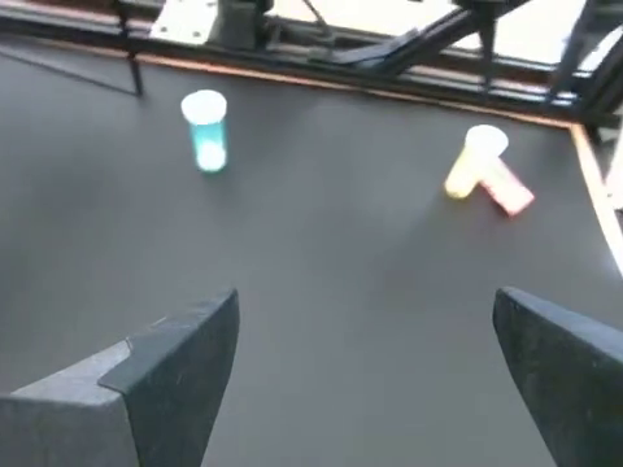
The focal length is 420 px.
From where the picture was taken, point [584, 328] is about 3.0 inches away.
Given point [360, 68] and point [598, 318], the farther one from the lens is point [360, 68].
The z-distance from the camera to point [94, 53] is 16.1 inches.
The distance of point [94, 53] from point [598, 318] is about 19.6 inches.
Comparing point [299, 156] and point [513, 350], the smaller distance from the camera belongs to point [513, 350].
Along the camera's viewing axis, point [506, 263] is 12.9 inches out.
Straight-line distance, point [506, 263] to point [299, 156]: 7.6 inches.
